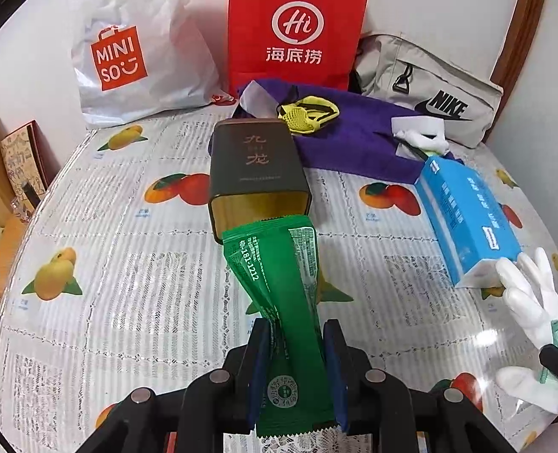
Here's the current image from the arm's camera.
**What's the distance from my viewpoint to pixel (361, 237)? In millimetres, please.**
That's 251 mm.

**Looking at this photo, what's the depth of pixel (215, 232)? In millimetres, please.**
Estimated at 218 mm.

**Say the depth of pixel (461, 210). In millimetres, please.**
Around 218 mm.

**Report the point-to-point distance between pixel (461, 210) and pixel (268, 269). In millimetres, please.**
I get 213 mm.

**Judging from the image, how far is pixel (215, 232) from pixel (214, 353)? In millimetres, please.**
It's about 99 mm.

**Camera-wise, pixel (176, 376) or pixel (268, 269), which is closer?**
That would be pixel (268, 269).

